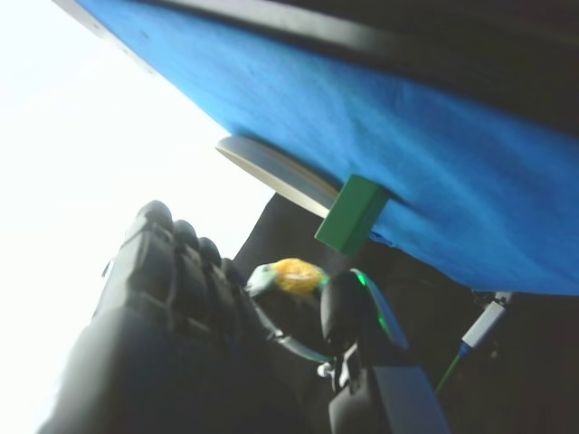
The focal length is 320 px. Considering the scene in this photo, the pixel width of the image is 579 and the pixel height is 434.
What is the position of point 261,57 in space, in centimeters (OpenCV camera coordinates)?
(-1.7, -9.4, 15.3)

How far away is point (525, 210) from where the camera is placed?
141 mm

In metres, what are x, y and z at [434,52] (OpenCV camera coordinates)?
(0.040, -0.056, 0.087)

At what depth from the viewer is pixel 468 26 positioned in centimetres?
7.4

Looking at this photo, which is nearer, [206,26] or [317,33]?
[317,33]

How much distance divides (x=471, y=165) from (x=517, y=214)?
42 millimetres

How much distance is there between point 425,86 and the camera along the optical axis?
0.103 metres

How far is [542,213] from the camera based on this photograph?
0.442 ft

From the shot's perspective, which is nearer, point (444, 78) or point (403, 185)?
point (444, 78)

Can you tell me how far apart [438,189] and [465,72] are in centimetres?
10.4

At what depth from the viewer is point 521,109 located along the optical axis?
8.7cm

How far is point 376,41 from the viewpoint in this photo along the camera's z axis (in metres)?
0.096

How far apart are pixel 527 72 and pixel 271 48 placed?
104mm

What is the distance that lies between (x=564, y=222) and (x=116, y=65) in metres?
0.481

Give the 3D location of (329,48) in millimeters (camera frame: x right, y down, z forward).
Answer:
(12, -74, 114)

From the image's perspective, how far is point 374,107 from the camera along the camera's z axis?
136mm

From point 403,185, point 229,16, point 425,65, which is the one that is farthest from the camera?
point 403,185

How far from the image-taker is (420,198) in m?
0.219

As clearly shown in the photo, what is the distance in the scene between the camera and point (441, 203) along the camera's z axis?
0.204m

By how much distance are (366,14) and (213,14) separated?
8.6cm

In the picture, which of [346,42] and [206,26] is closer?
[346,42]

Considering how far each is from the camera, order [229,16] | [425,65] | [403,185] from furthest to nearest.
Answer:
[403,185] > [229,16] > [425,65]

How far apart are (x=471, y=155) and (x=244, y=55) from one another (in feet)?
0.404
